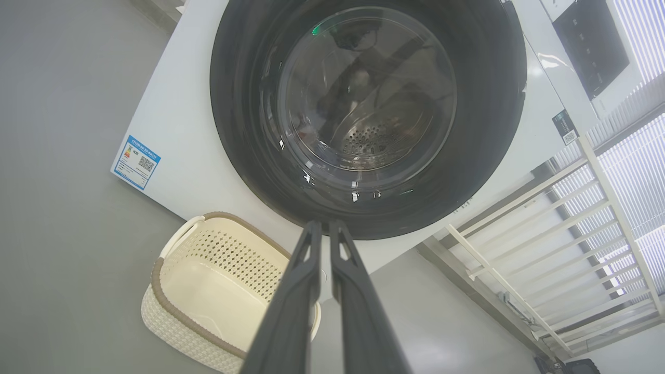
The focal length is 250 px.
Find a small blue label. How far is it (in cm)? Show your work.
Position in the image: (139, 160)
Edges: (121, 154), (153, 172)
Size in pixels = √((153 − 121)² + (172 − 154)²) = 37 px
Physical size ≈ 7.0 cm
Distance from the camera = focal length × physical size ÷ size in pixels = 250 × 7.0 ÷ 37 = 47.3 cm
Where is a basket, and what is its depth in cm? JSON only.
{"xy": [220, 264], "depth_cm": 54.5}
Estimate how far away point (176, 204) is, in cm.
52.9
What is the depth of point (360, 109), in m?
0.427
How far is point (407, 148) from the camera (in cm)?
45.5
